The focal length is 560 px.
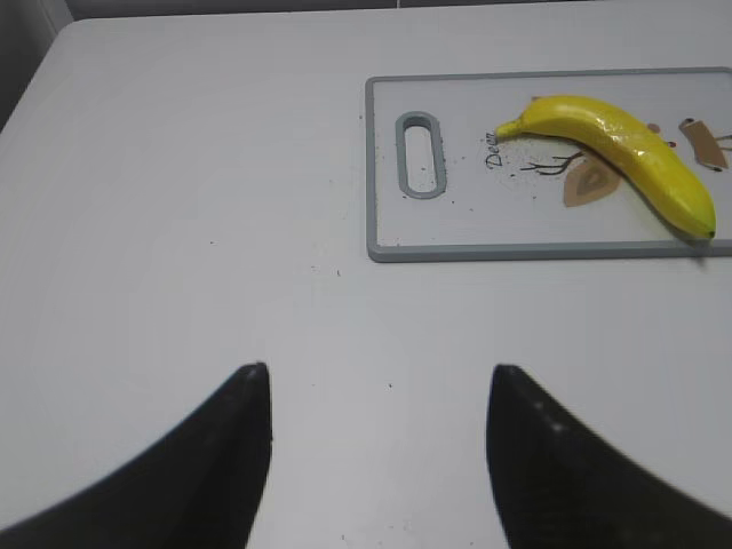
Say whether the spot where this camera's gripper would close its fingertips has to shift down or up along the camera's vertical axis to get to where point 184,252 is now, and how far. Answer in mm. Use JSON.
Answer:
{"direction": "up", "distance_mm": 37}

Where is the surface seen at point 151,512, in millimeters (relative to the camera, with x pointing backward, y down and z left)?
(-68, 31, 26)

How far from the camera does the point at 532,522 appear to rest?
9.1 cm

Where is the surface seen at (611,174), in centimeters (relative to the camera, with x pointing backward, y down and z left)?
(-46.8, -6.9, -20.1)

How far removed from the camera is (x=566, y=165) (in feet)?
1.562

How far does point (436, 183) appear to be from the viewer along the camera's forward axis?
0.471 metres

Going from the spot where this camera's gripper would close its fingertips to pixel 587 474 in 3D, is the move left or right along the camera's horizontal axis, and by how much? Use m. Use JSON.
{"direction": "right", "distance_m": 0.027}

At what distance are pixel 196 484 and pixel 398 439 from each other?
0.927 feet

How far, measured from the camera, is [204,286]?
41.7 cm

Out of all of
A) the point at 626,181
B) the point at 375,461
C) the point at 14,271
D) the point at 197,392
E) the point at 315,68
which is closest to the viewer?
the point at 375,461

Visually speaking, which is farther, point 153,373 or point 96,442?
point 153,373

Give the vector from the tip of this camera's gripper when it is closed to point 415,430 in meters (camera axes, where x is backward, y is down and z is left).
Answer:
(-0.227, 0.074, -0.027)

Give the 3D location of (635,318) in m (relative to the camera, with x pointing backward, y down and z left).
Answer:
(-0.392, 0.042, -0.185)

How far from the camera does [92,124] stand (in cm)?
53.3

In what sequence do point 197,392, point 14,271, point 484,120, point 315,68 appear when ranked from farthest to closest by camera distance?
1. point 315,68
2. point 484,120
3. point 14,271
4. point 197,392

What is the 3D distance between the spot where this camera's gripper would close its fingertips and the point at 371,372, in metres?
0.256

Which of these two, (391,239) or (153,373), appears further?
(391,239)

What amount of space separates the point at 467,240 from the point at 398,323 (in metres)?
0.088

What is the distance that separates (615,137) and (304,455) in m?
0.340

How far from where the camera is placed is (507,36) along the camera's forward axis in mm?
604

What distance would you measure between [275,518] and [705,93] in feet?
1.706

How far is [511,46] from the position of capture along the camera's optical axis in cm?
59.4

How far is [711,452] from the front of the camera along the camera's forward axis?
0.336 m

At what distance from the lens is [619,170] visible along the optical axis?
1.542 feet

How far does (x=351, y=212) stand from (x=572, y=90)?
0.833 feet

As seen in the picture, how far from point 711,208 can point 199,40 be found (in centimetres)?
51.9

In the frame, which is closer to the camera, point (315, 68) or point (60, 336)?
point (60, 336)
